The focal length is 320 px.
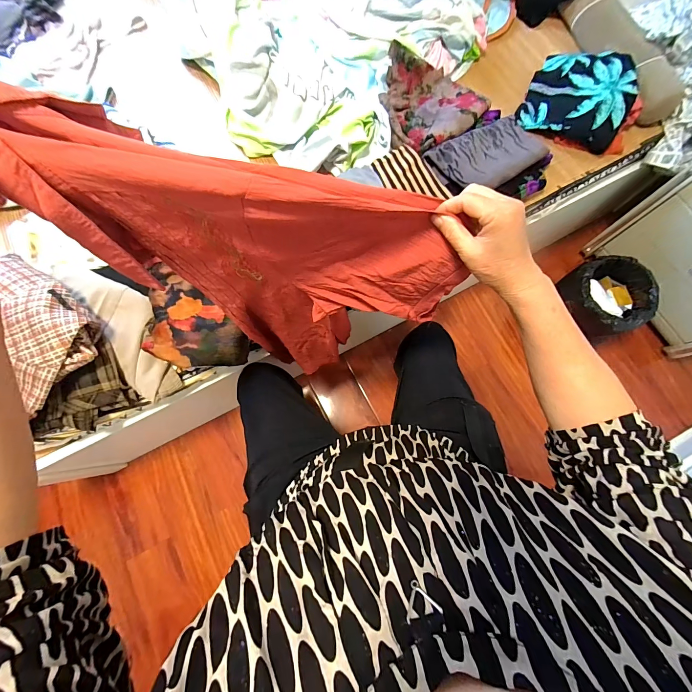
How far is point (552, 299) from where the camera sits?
32.4 cm

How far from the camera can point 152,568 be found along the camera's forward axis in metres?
0.96

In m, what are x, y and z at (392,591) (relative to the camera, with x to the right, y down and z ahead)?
(0.033, 0.172, 0.225)

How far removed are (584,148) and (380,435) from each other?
3.071 ft

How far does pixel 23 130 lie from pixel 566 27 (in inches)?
55.52

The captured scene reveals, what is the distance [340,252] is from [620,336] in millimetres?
1217

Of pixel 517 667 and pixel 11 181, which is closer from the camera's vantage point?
pixel 517 667

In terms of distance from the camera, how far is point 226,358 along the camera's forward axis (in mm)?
656

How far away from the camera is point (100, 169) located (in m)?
0.24

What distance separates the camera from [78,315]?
0.60 m

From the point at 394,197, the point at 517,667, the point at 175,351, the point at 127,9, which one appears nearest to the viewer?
the point at 517,667

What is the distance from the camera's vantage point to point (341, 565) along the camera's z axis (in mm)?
249

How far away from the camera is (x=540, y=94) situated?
871 mm

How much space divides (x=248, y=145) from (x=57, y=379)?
69.6cm

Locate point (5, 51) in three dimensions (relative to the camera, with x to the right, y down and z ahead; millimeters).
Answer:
(-933, -806, 882)

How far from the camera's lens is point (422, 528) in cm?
26.1

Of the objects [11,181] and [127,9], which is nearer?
[11,181]

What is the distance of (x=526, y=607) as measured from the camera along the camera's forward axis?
0.20 metres

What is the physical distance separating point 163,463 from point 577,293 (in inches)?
54.71

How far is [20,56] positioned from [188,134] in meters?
0.50

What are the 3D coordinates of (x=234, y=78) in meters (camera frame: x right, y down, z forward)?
(-0.274, -0.659, 0.794)

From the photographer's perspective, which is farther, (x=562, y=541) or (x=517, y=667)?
(x=562, y=541)

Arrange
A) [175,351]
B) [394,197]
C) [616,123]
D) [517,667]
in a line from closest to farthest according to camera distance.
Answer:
[517,667] → [394,197] → [175,351] → [616,123]
